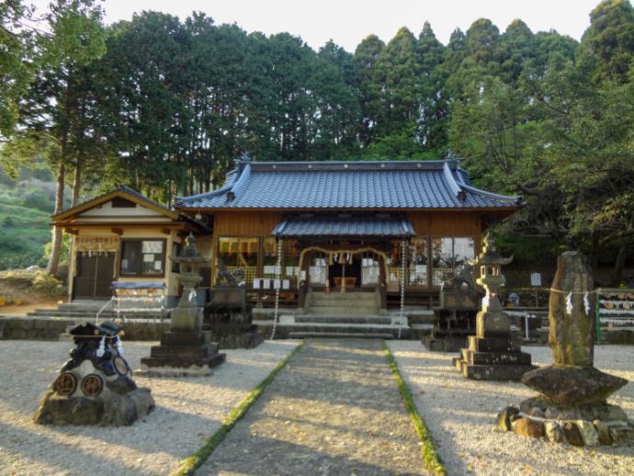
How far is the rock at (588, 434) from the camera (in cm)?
401.6
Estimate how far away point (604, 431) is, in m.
4.012
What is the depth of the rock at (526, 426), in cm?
423.0
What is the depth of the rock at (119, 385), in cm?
481.6
